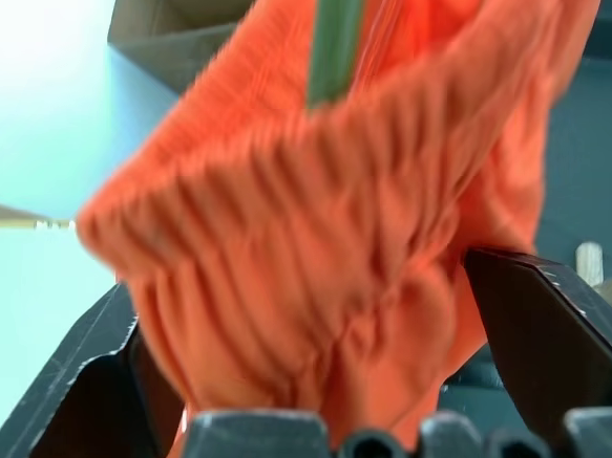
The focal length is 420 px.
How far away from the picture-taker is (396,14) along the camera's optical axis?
2.59 inches

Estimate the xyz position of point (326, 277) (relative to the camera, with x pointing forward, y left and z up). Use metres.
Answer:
(0.060, -0.003, -0.007)

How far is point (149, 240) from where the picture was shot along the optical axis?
2.31 inches

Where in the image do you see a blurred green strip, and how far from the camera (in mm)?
(336, 38), 62 mm

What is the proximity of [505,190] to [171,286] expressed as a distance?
66 mm

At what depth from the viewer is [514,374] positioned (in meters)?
0.083

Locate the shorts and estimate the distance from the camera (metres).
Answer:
(293, 184), 0.057 metres

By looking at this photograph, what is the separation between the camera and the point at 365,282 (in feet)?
0.208

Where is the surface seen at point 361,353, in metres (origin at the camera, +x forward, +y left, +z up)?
(0.072, -0.010, -0.022)

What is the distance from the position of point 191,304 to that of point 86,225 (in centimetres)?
1.9

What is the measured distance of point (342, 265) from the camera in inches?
2.38

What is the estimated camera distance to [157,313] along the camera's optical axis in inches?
2.46

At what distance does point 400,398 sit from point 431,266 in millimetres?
27

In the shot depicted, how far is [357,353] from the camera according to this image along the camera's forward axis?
0.235 ft

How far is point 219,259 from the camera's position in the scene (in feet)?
0.194

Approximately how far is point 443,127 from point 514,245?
0.135ft
